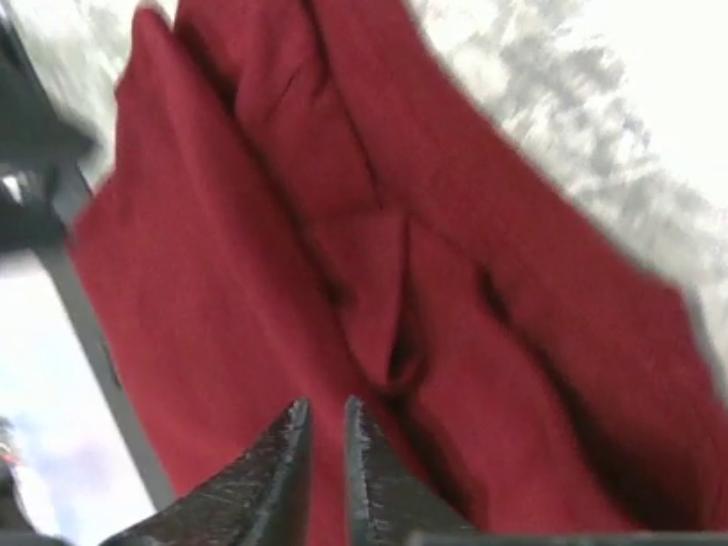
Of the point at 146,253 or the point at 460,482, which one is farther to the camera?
the point at 146,253

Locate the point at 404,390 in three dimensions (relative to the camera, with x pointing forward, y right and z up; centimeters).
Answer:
(23.8, 1.4, -4.0)

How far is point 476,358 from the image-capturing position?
0.216 meters

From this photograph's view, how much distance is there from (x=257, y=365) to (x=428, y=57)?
0.521 feet

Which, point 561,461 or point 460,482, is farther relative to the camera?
point 460,482

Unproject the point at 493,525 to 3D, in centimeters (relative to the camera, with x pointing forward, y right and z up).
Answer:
(22.7, 4.3, -8.4)

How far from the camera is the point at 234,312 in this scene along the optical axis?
319mm

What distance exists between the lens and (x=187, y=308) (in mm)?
342

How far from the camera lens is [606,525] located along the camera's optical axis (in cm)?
18.9

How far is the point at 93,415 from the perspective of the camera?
546 millimetres

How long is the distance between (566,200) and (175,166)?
0.617 feet

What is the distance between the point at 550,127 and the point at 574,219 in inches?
1.02

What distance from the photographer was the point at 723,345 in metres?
0.167

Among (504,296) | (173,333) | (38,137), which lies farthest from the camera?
(173,333)

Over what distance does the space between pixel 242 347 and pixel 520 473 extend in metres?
0.150

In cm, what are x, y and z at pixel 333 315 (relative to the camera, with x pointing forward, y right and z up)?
(25.3, -1.1, -1.6)

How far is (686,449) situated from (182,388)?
0.243 meters

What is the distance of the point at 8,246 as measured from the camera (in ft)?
0.746

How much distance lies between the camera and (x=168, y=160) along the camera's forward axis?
1.039ft

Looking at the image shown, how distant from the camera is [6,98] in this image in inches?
7.29

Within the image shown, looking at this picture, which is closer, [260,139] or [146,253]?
[260,139]

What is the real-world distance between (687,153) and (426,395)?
11.2 centimetres

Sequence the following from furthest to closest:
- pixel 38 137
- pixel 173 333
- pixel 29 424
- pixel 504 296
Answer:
pixel 29 424
pixel 173 333
pixel 504 296
pixel 38 137
